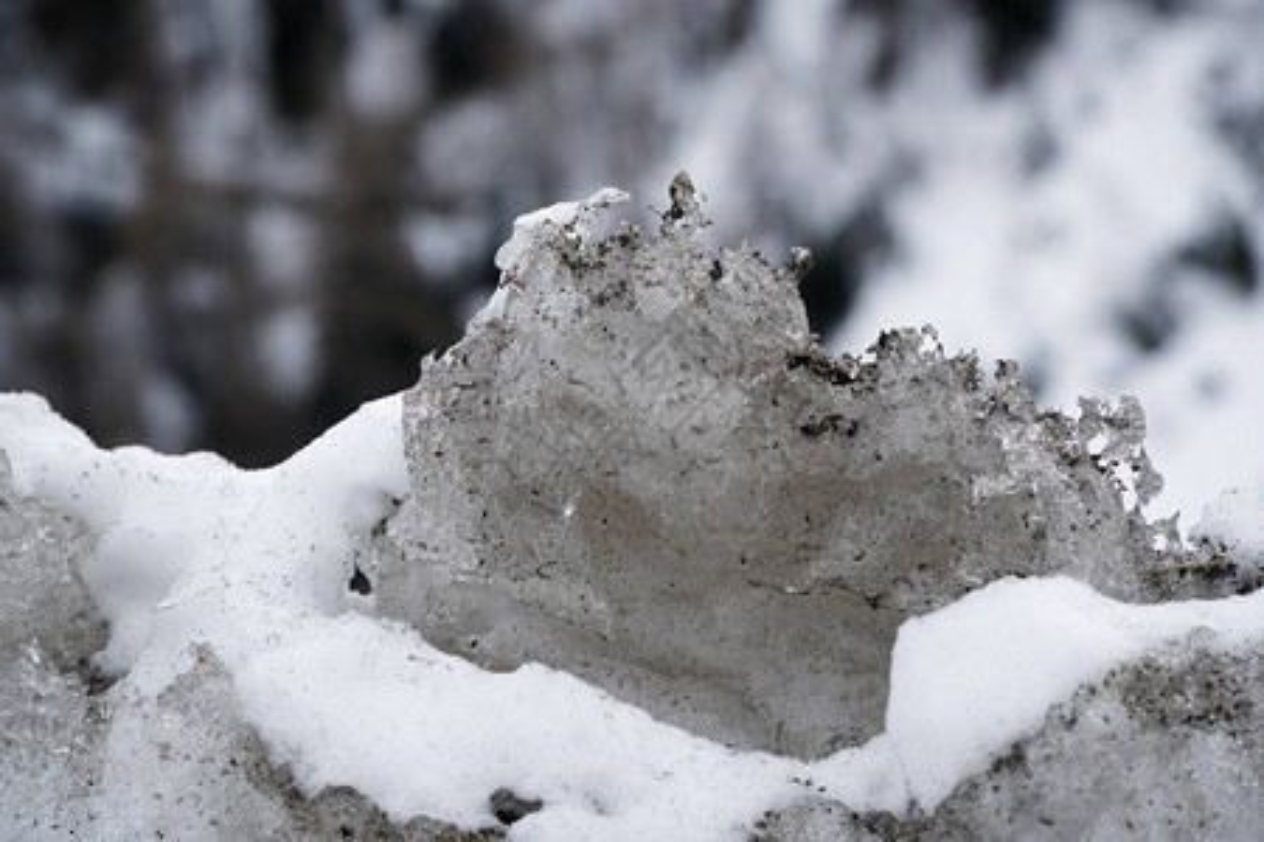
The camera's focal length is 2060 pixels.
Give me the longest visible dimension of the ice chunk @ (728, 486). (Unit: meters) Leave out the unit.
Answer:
0.380
